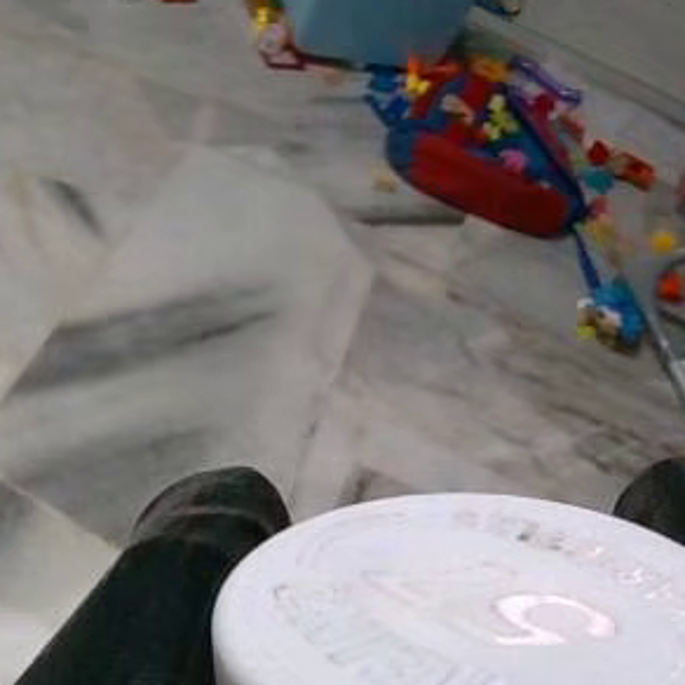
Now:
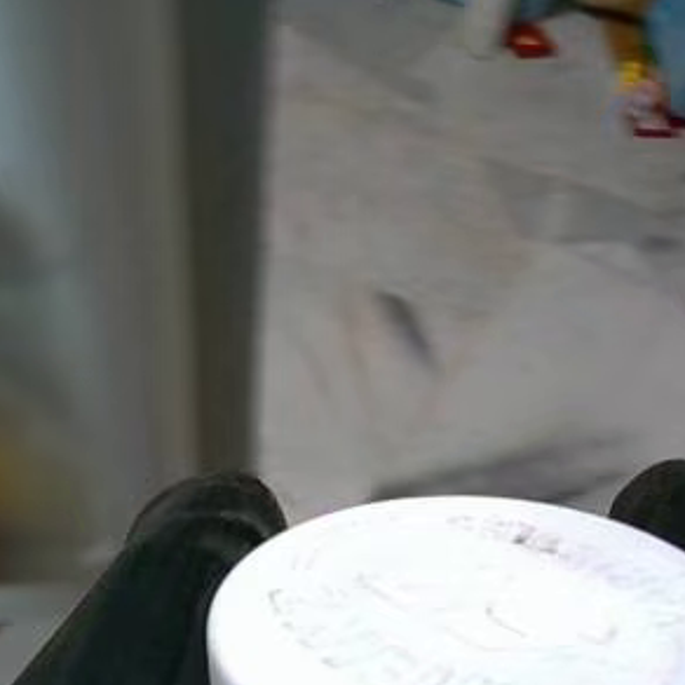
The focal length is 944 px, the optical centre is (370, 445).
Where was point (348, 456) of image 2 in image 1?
[29, 306]
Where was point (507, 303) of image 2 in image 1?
[165, 189]
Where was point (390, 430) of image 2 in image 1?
[67, 285]
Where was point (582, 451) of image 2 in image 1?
[237, 298]
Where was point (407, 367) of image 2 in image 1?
[78, 237]
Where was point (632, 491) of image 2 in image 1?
on the gripper
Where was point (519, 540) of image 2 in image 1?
on the gripper
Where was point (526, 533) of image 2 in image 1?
on the gripper
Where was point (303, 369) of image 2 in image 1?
out of view
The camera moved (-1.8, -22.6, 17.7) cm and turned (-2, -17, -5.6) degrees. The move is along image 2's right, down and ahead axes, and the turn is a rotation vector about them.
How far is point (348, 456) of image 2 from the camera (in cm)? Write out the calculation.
Same point in image 1: (29, 306)
Lens distortion: small
Corrected for the turn = (29, 306) rotated by (2, 17, 5.6) degrees = (337, 263)
Shift in y = 263 − 456 = -193 px
Pixels from centre = 263 − 445 = -182 px
Depth = (focal length × move down − pixels from centre × move ahead) ÷ shift = (944 × (-22.6) − (-182) × 17.7) ÷ (-193) = (-21334.4 − (-3221.4)) ÷ (-193) = -18113 ÷ (-193) = 93.8 cm
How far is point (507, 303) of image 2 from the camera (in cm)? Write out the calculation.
Same point in image 1: (165, 189)
Lens distortion: small
Corrected for the turn = (165, 189) rotated by (2, 17, 5.6) degrees = (475, 152)
Shift in y = 152 − 303 = -151 px
Pixels from centre = 152 − 445 = -293 px
Depth = (focal length × move down − pixels from centre × move ahead) ÷ shift = (944 × (-22.6) − (-293) × 17.7) ÷ (-151) = (-21334.4 − (-5186.1)) ÷ (-151) = -16148.3 ÷ (-151) = 106.9 cm
